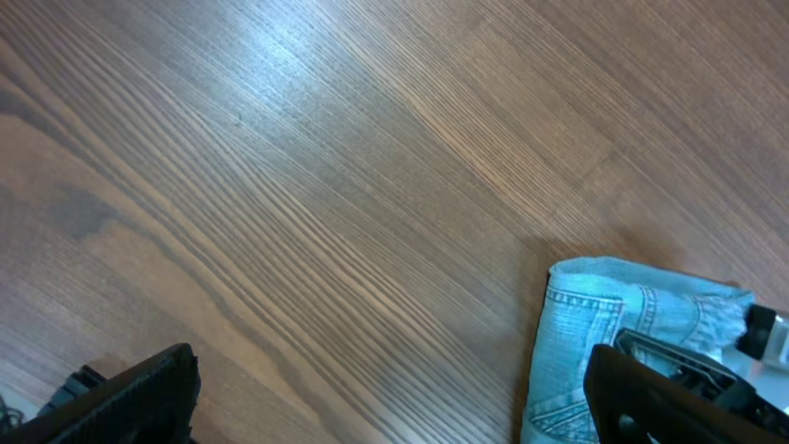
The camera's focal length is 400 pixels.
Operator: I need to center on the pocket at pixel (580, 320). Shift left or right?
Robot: right
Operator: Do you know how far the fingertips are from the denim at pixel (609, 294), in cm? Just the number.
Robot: 29.3
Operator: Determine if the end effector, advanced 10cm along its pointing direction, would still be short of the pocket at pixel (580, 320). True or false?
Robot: true
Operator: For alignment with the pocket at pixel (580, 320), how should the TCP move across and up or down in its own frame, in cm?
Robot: right: 15.4, down: 14.6
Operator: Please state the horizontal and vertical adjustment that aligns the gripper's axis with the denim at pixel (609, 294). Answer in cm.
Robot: right: 17.7, down: 12.4
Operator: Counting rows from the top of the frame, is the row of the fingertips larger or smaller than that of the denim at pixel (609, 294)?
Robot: larger
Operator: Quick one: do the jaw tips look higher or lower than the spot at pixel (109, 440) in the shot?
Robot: higher
